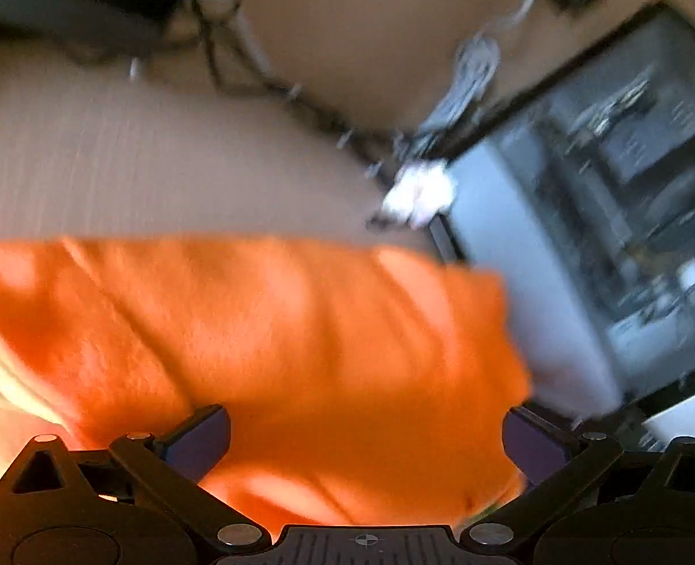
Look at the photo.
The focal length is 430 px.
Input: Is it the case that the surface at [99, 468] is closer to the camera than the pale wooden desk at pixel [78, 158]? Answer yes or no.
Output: yes
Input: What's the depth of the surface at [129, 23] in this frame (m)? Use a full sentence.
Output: The camera is separated from the surface at [129, 23] by 0.132 m.
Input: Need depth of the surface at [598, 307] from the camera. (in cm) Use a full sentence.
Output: The distance from the camera to the surface at [598, 307] is 34.9 cm.
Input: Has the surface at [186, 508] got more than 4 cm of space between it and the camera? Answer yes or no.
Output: yes
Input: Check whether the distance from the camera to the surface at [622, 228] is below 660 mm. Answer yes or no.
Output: yes
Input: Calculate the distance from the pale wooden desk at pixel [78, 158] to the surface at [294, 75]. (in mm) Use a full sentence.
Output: The real-world distance between the pale wooden desk at pixel [78, 158] and the surface at [294, 75] is approximately 245 mm.
